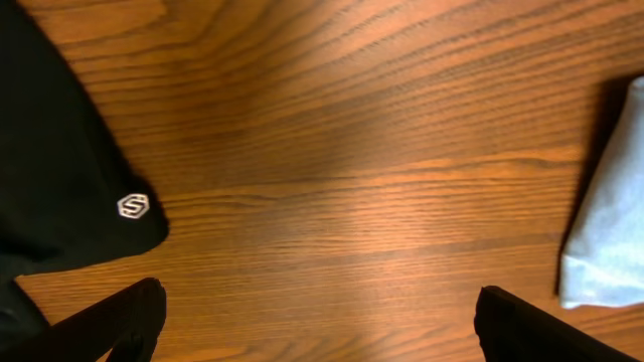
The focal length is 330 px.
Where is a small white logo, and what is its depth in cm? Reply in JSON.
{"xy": [133, 204], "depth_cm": 22.2}
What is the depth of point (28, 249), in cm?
24.1
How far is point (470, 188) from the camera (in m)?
0.238
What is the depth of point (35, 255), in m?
0.243
